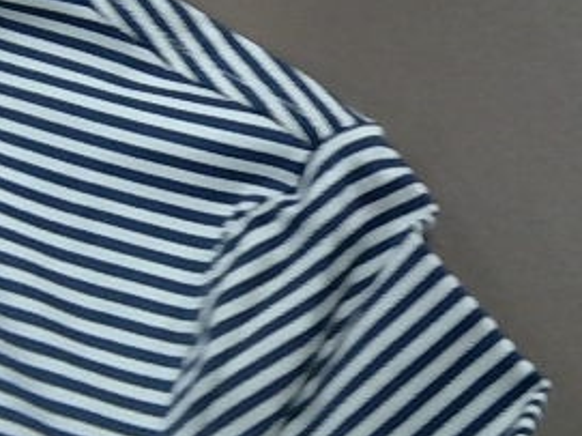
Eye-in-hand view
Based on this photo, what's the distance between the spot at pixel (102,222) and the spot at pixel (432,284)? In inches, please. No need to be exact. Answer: 3 in.
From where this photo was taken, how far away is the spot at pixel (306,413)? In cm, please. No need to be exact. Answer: 23 cm.
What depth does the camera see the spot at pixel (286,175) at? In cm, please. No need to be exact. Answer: 25 cm.
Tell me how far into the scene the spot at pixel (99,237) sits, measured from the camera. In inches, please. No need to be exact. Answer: 10 in.
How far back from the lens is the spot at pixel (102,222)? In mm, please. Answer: 261 mm.
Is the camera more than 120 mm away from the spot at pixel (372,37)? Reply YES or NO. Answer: YES.
